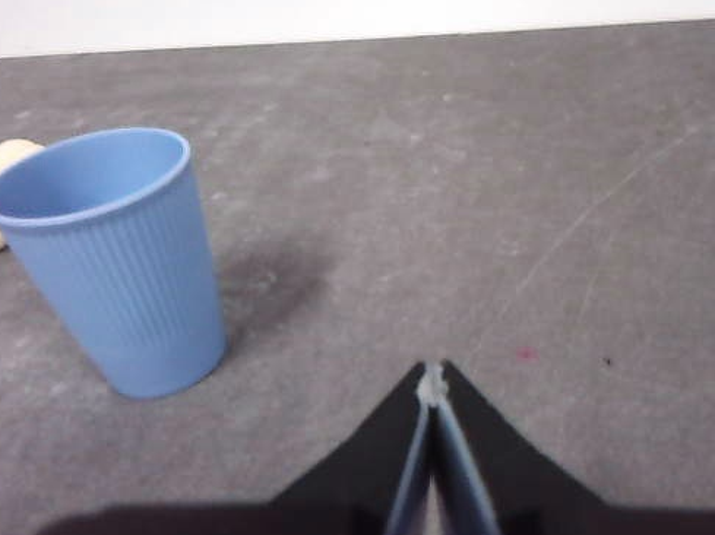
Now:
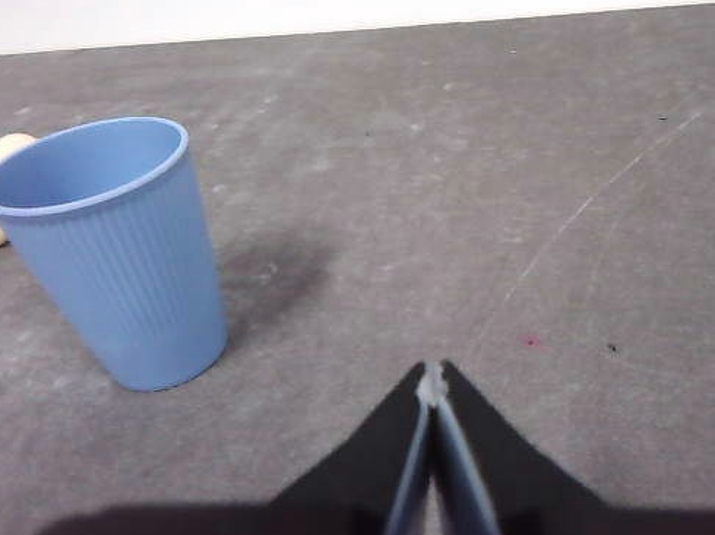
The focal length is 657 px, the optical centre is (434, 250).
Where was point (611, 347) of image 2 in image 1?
[606, 360]
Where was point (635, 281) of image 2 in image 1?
[630, 295]
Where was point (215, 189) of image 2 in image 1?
[214, 197]
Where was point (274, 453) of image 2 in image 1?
[271, 463]
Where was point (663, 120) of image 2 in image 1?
[660, 135]
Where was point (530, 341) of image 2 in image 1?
[526, 353]
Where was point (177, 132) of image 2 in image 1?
[180, 144]
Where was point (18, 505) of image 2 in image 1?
[15, 511]
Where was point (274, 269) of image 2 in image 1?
[272, 278]
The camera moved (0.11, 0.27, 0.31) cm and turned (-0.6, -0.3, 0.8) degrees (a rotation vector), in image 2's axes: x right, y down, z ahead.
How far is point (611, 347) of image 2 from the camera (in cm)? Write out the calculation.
Same point in image 1: (606, 360)
Lens distortion: small
Corrected for the turn = (606, 360) rotated by (0.6, 0.3, -0.8) degrees = (611, 351)
Parallax in y = 351 - 347 = 4 px, too small to triangulate
Depth by eye ≈ 29.6 cm
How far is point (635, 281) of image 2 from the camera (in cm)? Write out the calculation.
Same point in image 1: (630, 295)
Lens distortion: small
Corrected for the turn = (630, 295) rotated by (0.6, 0.3, -0.8) degrees = (634, 285)
Parallax in y = 285 - 281 = 4 px, too small to triangulate
Depth by eye ≈ 33.2 cm
